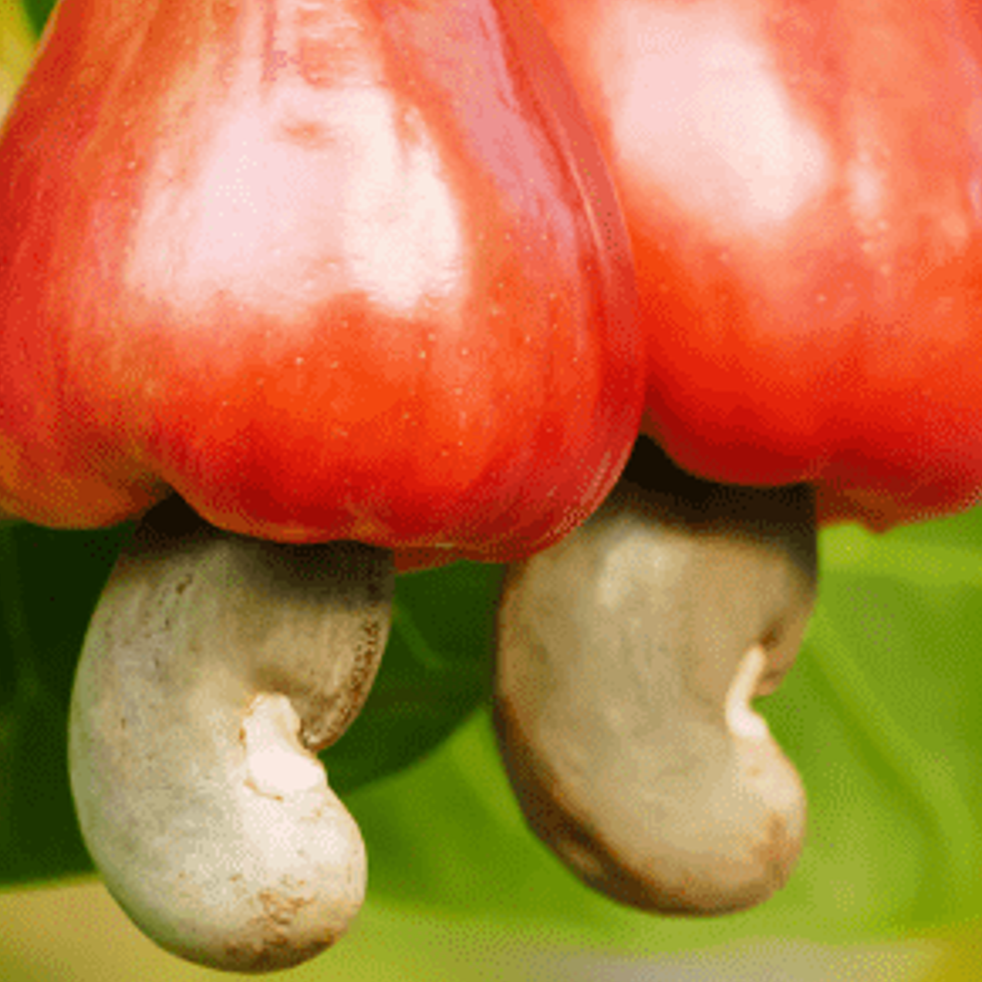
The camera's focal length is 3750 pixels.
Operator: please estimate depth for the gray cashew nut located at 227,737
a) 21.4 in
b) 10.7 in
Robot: b
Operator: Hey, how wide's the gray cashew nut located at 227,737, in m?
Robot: 0.020 m.
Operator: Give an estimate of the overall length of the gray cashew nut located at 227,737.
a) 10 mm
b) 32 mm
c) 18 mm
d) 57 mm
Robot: b
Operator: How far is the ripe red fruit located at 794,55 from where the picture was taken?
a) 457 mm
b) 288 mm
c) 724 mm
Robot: b
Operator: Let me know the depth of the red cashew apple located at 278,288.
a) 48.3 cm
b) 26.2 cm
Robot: b
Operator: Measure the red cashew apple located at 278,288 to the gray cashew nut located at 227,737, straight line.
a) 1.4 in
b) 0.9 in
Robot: a
